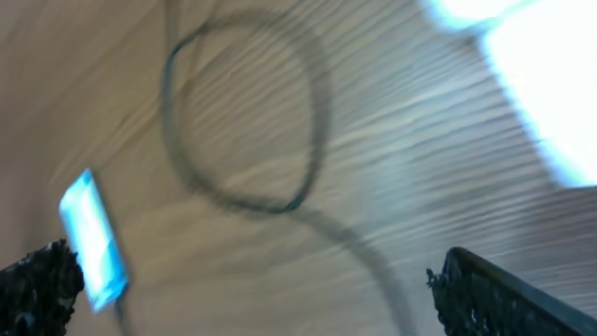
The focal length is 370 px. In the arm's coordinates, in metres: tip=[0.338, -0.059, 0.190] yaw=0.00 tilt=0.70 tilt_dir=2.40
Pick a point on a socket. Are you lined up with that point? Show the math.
Socket: at (546, 74)
Where the gripper would land if lowered vertically: (412, 183)
Gap right in the picture ≈ 0.076 m
Gap up in the picture ≈ 0.068 m
Picture right, in the arm's axes = (cos(yaw), sin(yaw)) = (cos(0.00), sin(0.00)) = (1.000, 0.000)
Picture up, in the arm's axes = (-sin(yaw), cos(yaw)) = (0.000, 1.000)
Move = gap right · picture right + gap up · picture up = 0.076 · (1.000, 0.000) + 0.068 · (0.000, 1.000) = (0.076, 0.068) m
New position = tip + move = (0.338, -0.059) + (0.076, 0.068) = (0.414, 0.009) m
Distance to move = √(0.076² + 0.068²) = 0.102 m
Lined up (within 0.02 m)? 0.102 ≥ 0.02, so no
